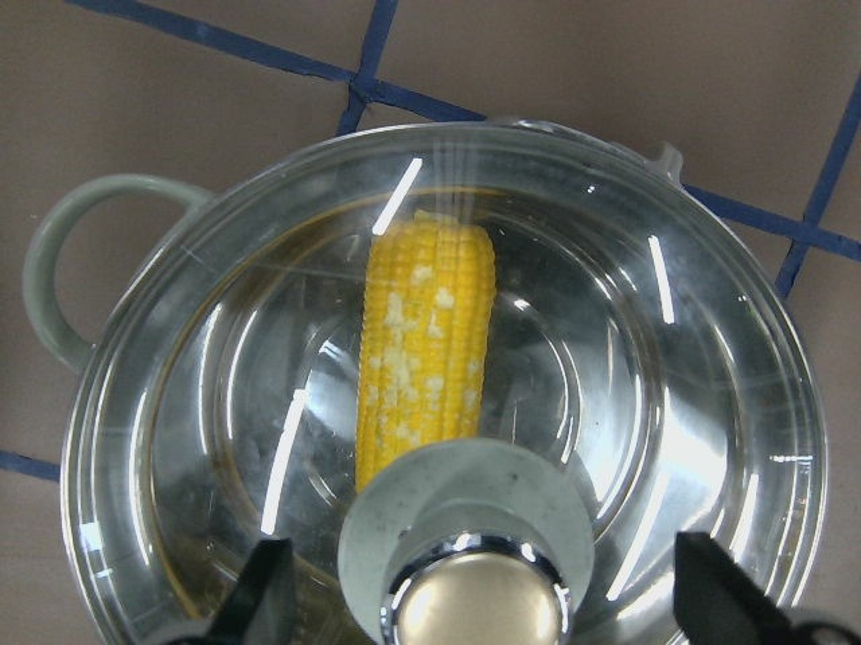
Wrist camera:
TCP centering move for the corn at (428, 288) (cm): 1 left, 6 up
the corn camera distance (cm): 22
